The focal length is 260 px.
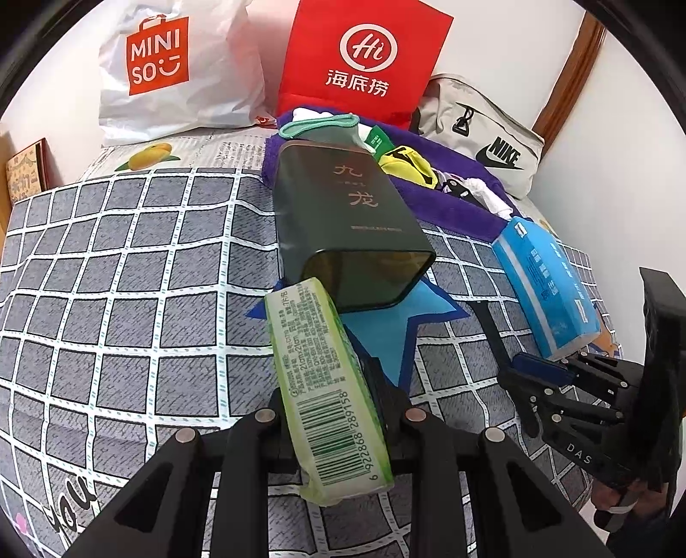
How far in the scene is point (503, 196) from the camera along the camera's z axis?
338 millimetres

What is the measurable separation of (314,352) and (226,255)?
11.6 cm

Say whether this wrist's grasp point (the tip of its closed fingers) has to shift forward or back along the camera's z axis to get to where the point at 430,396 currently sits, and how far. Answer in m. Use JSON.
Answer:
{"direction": "forward", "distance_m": 0.023}

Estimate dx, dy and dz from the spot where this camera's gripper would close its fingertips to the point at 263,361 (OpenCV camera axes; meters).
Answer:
(-0.041, 0.000, 0.009)

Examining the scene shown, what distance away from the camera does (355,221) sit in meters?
0.135

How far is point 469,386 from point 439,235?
16.1 centimetres

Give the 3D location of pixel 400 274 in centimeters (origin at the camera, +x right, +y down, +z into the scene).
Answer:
(3.7, -1.4, 15.5)

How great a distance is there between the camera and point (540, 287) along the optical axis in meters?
0.213

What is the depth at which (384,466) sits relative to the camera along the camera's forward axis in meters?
0.061

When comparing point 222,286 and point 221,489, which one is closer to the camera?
point 221,489

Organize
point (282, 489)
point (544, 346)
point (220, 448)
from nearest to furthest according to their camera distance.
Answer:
point (220, 448) < point (282, 489) < point (544, 346)

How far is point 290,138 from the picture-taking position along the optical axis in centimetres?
19.3

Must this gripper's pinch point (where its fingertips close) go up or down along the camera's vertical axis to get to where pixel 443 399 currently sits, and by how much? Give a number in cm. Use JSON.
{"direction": "down", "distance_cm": 3.1}

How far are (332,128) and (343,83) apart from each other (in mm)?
216

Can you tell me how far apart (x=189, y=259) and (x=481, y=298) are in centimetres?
25.0

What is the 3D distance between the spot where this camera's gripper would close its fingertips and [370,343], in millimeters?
43

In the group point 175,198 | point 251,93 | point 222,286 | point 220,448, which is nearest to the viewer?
point 220,448

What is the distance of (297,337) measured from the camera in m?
0.083

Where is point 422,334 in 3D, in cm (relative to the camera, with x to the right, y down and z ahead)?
(6.0, 2.6, 18.1)

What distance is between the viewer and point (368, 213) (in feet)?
0.465

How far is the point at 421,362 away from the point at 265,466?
130 mm

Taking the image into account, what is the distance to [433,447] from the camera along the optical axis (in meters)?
0.063

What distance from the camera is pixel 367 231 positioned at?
0.437 ft

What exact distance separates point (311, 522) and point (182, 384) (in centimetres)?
9.7

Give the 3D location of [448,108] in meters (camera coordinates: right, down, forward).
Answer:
(0.201, -0.346, 0.359)

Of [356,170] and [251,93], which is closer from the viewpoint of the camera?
[356,170]

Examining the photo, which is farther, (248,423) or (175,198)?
(175,198)
